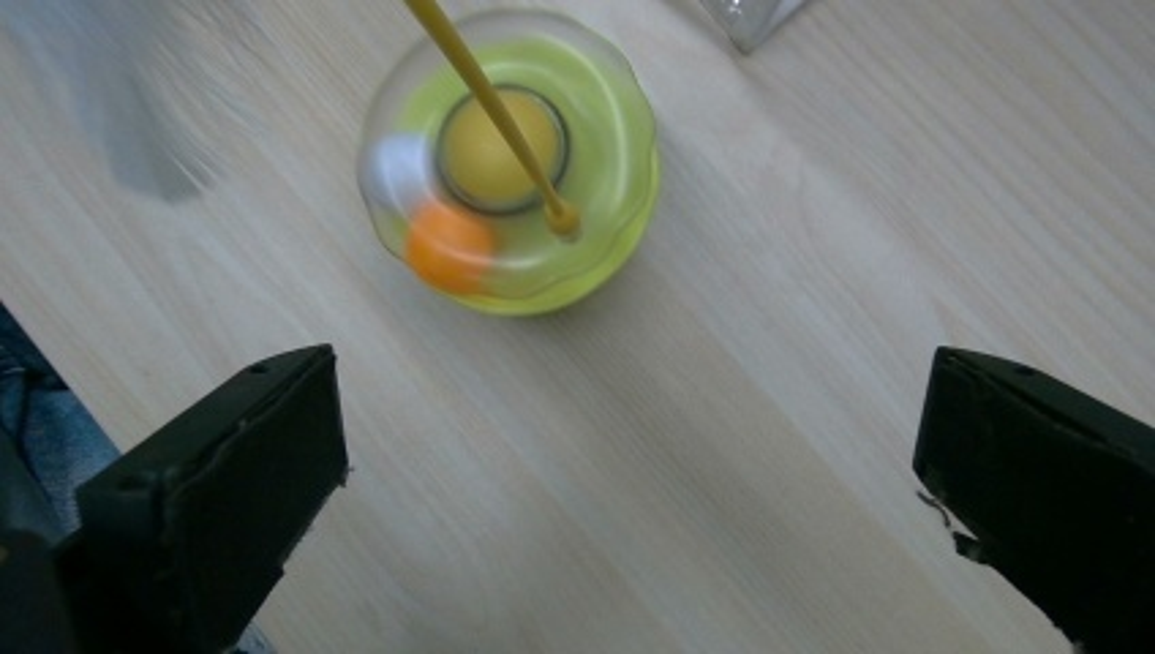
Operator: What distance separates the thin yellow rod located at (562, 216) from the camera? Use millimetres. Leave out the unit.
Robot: 160
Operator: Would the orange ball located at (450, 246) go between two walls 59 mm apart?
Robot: Yep.
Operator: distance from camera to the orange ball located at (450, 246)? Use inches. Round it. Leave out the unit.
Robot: 6
